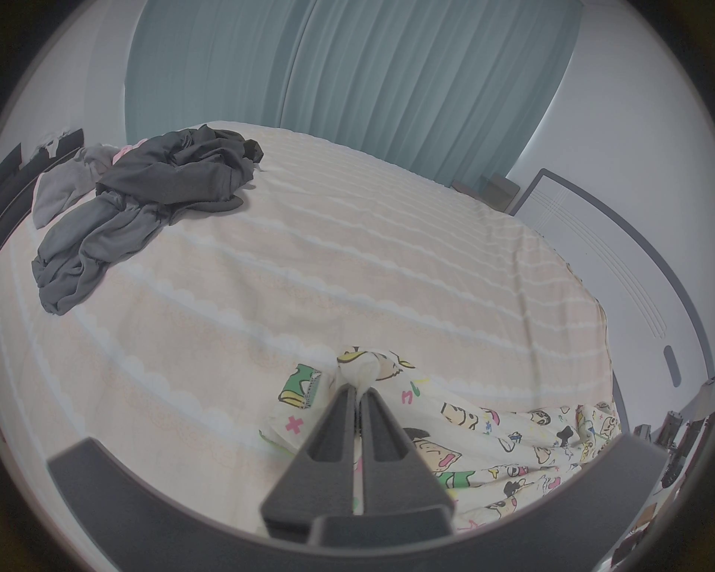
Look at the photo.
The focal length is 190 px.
(1) Which object, point (x=318, y=137) or point (x=255, y=434), has more distance to the camera? Use a full sentence.
Solution: Between point (x=255, y=434) and point (x=318, y=137), the one that lies farther from the camera is point (x=318, y=137).
(2) Which object, point (x=199, y=237) or point (x=482, y=146), has more distance to the camera? Use a full sentence.
Solution: Between point (x=482, y=146) and point (x=199, y=237), the one that lies farther from the camera is point (x=482, y=146).
(3) Which object, point (x=182, y=315) or point (x=461, y=225), has more distance to the camera? Use a full sentence.
Solution: Between point (x=461, y=225) and point (x=182, y=315), the one that lies farther from the camera is point (x=461, y=225).
